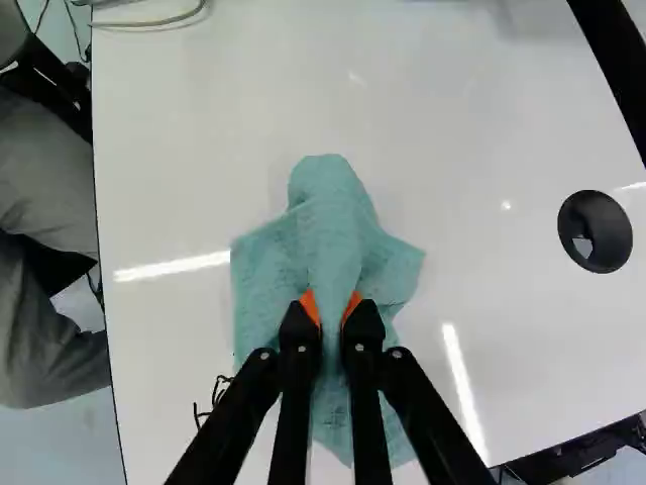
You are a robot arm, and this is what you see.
(1) What's the 3D distance the spot at (299, 321) to the green towel at (332, 202), in cm?
Solution: Roughly 7.7 centimetres.
(2) Estimate how far from the lens the green towel at (332, 202) is. Give it in cm.
Solution: Roughly 15.7 centimetres.
(3) Could you work out the distance between the round black fitting at (597, 232) and the spot at (547, 34), in cm?
Solution: Roughly 25.0 centimetres.
(4) the depth at the round black fitting at (597, 232), in cm?
Solution: Roughly 24.4 centimetres.
(5) Work out how far the spot at (547, 34) is from the camera's viewpoint. Give it in cm.
Solution: Roughly 28.1 centimetres.
